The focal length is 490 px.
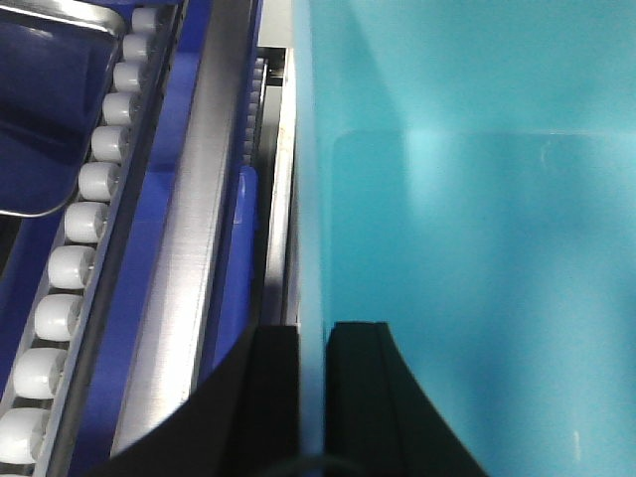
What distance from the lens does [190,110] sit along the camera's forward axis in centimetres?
37.8

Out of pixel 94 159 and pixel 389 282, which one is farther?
pixel 94 159

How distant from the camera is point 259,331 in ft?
0.345

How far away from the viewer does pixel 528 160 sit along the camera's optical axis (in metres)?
0.215

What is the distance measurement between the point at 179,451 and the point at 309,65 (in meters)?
0.089

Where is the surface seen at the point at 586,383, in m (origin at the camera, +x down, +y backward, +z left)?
(0.064, -0.188, -0.110)

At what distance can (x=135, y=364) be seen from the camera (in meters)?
0.278

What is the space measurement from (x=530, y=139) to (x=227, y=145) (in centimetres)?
21.9

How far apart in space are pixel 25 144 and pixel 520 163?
1.176 feet

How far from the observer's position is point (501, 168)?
21.4 cm

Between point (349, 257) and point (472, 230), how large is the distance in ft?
0.173

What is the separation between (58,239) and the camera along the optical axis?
1.184 ft

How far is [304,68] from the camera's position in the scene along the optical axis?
120 mm

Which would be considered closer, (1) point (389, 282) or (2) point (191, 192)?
(1) point (389, 282)

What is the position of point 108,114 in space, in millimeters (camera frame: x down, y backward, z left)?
(-86, -422, 161)

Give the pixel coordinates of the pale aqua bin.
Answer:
[477, 248]

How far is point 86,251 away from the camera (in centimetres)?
35.0

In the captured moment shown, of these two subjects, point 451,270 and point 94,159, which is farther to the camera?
point 94,159
